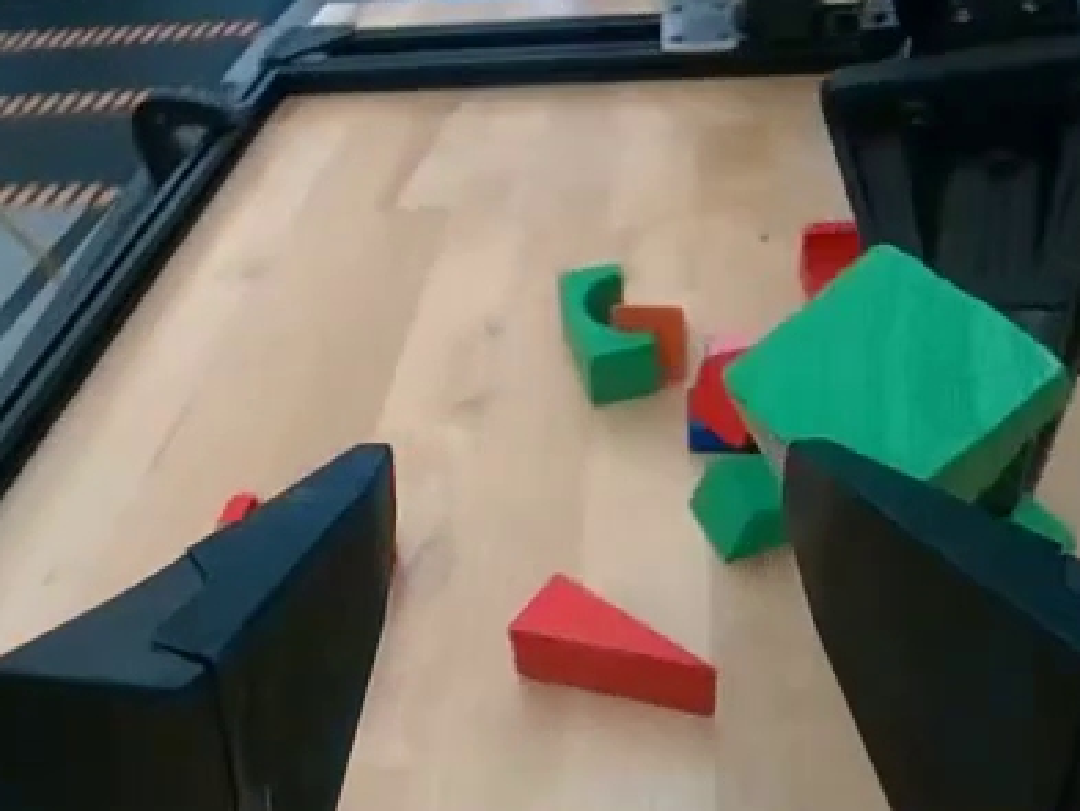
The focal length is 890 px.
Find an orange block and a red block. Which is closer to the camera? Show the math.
Orange block: at (655, 320), depth ≈ 38.0 cm
Red block: at (589, 647), depth ≈ 27.5 cm
Compare the depths: 27.5 < 38.0
Closer: red block
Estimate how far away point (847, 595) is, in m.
0.091
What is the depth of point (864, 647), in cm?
8.9
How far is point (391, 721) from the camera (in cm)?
29.0
